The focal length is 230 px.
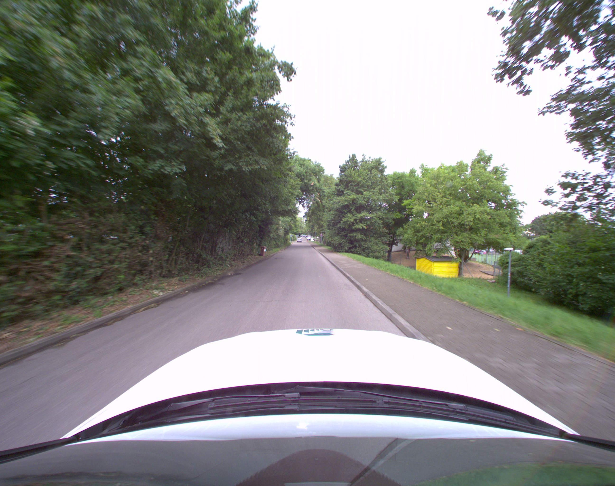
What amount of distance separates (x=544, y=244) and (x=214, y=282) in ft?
81.9

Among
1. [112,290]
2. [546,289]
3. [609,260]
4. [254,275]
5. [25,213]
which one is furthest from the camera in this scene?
[546,289]

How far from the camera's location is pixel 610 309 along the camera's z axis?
41.8 ft

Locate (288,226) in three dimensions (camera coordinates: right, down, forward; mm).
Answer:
(-4136, -2734, 41390)

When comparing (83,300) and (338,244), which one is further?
(338,244)

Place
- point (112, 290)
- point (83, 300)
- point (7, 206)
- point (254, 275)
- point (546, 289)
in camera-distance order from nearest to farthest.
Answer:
point (7, 206), point (83, 300), point (112, 290), point (254, 275), point (546, 289)

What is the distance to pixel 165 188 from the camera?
738cm

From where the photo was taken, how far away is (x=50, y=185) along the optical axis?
4483 millimetres

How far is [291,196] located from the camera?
16532 millimetres

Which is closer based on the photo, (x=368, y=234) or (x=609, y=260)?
(x=609, y=260)

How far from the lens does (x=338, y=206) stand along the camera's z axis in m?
26.2

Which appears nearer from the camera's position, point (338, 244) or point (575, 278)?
point (575, 278)

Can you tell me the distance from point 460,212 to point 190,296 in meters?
29.8

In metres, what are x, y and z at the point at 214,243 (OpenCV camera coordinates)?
(-4.76, 0.09, 11.27)

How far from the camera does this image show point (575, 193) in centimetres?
745

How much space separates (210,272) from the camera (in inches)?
394

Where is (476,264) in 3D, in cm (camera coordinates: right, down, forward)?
(2349, 315, 3274)

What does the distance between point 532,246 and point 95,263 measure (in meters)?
28.1

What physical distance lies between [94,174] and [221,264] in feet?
27.6

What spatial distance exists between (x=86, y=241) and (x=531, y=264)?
27.3 meters

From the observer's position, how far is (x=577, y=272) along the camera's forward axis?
13.5m

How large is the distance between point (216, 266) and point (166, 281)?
4.37 meters

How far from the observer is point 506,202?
27.7 meters
